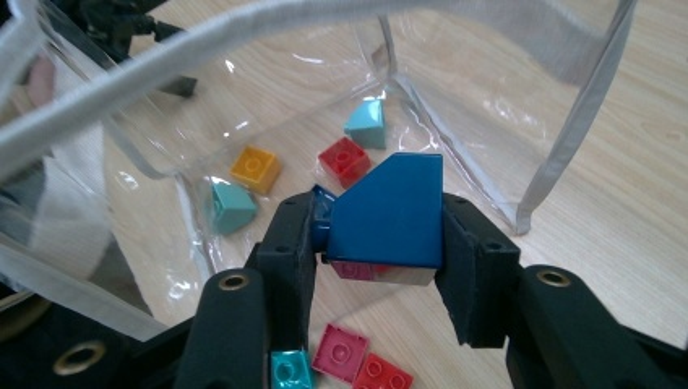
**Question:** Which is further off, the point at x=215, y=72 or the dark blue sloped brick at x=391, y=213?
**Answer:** The point at x=215, y=72

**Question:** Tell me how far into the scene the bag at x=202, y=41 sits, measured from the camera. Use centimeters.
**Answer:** 11.1 centimeters

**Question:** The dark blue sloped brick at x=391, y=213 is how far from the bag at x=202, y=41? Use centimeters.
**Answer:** 8.0 centimeters

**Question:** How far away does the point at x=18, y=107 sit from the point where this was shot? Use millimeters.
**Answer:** 358 millimeters

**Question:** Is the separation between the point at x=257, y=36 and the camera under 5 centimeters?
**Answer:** No

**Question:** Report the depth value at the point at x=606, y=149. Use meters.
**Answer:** 0.290 meters

